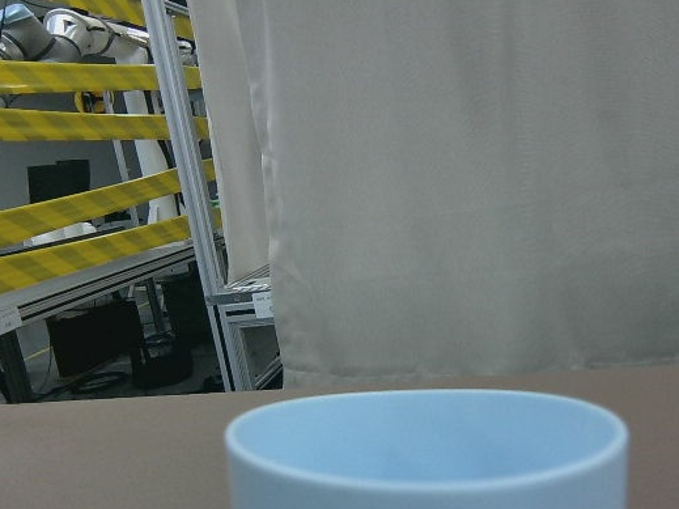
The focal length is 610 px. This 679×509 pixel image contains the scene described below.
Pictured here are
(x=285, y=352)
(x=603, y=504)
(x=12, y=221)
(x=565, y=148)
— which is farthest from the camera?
(x=12, y=221)

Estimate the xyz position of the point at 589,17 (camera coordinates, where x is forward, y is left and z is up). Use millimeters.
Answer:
(917, -378, 358)

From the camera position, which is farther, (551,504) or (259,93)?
(259,93)

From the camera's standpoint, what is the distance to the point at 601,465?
24.7 centimetres

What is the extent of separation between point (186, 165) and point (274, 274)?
26.9cm

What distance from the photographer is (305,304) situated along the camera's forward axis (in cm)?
110.2

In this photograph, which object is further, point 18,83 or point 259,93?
point 18,83

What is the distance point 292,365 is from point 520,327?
0.42 meters

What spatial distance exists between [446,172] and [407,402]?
2.716ft

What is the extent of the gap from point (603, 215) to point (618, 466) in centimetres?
75.8

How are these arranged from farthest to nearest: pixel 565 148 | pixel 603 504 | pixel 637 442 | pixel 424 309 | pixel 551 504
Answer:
pixel 424 309 → pixel 565 148 → pixel 637 442 → pixel 603 504 → pixel 551 504

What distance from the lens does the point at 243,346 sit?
46.66 inches

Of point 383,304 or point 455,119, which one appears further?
point 383,304

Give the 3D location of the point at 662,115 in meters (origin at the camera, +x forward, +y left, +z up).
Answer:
(0.905, -0.488, 0.210)

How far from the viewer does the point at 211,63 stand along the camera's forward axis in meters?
1.24

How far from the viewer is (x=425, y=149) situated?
100.5 cm

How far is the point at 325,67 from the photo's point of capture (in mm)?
1033

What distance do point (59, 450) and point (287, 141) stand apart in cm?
70.2

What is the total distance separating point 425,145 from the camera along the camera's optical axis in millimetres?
1004

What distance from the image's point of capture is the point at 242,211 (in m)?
1.32

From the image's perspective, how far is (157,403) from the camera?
0.53m

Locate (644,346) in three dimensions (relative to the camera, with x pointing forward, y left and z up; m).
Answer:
(0.955, -0.492, -0.148)

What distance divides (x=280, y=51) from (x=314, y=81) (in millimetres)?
78
